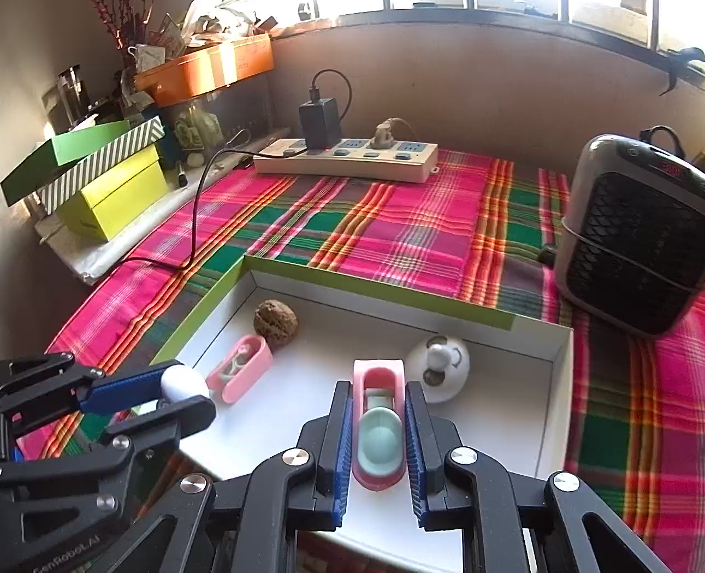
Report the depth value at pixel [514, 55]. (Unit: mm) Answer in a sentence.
It's roughly 354 millimeters from the lens.

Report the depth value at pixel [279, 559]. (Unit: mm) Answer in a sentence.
It's roughly 46 millimeters from the lens.

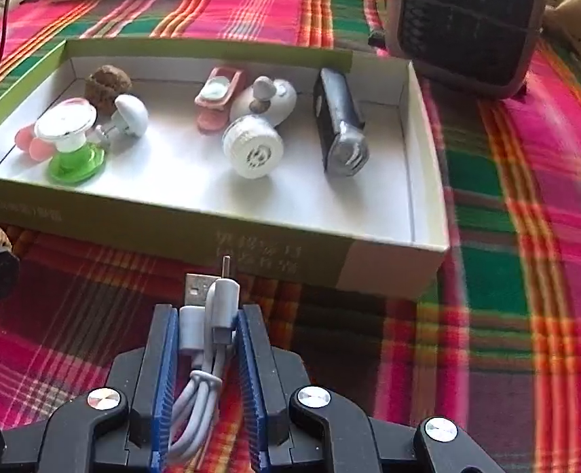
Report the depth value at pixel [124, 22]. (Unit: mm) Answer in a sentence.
It's roughly 347 millimeters from the lens.

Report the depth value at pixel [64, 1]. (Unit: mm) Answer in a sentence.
It's roughly 407 millimeters from the lens.

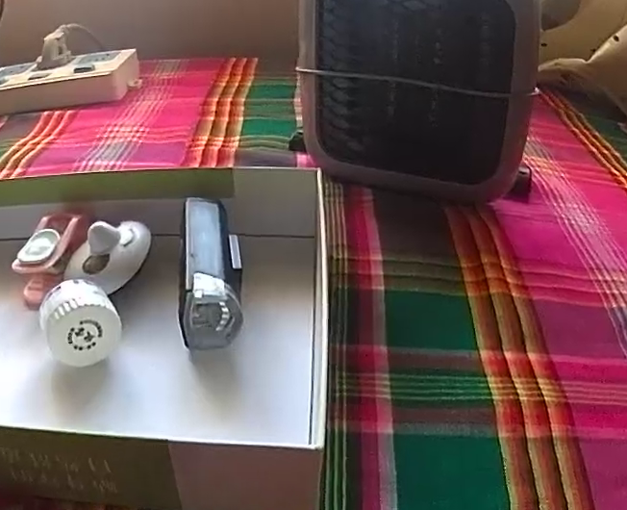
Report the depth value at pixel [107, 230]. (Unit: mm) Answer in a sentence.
It's roughly 225 millimeters from the lens.

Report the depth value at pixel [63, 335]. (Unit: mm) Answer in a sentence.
It's roughly 187 millimeters from the lens.

